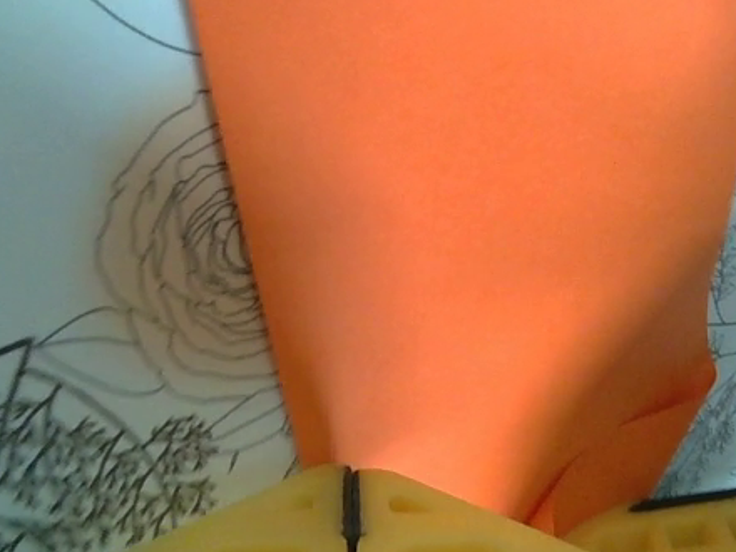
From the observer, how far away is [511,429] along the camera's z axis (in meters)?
0.118

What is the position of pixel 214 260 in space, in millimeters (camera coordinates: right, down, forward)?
(-19, -2, 80)

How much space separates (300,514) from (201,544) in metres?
0.012

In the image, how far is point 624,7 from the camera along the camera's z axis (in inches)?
3.97

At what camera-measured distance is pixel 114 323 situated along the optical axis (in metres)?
0.076

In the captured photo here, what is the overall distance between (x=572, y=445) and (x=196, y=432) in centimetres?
7.9

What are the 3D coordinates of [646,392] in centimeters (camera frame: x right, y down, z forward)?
(5.8, 2.4, 13.9)

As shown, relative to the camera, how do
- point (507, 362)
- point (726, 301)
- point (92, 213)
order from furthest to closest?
point (726, 301) → point (507, 362) → point (92, 213)

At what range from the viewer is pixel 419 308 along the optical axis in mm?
99

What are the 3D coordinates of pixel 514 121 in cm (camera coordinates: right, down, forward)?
(2.2, -2.3, 9.7)

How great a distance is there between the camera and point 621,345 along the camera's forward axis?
127mm

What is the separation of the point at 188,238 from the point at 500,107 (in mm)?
49

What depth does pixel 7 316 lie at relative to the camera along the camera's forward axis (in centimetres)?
6.9

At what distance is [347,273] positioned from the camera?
0.296ft

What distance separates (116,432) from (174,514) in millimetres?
16

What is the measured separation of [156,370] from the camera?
0.263 feet

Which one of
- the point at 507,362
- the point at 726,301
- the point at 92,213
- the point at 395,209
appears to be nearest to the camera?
the point at 92,213

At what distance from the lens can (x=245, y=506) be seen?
7.9 cm

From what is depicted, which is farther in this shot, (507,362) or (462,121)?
(507,362)

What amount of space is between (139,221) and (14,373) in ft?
0.072

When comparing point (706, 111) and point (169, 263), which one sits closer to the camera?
point (169, 263)
